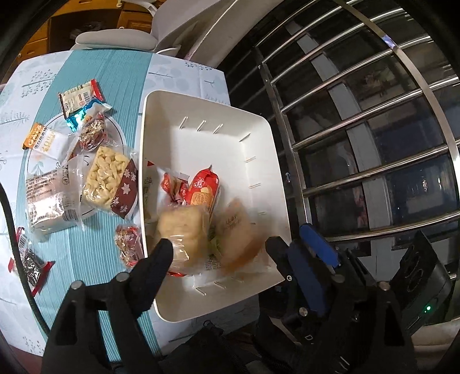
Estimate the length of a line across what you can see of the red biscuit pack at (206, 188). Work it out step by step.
Actual size ≈ 4.2 cm
Endpoints: (191, 182), (217, 192)
Size in pixels = √((217 − 191)² + (192 − 182)²) = 28 px
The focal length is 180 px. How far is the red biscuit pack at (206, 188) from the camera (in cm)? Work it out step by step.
Distance from the camera = focal length × actual size ÷ size in pixels = 180 × 4.2 ÷ 28 = 27.0 cm
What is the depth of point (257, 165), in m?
0.37
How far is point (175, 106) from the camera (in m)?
0.26
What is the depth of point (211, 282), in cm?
28.8
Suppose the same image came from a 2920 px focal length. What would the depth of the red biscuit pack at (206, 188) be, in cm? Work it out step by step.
Distance from the camera = focal length × actual size ÷ size in pixels = 2920 × 4.2 ÷ 28 = 438.0 cm
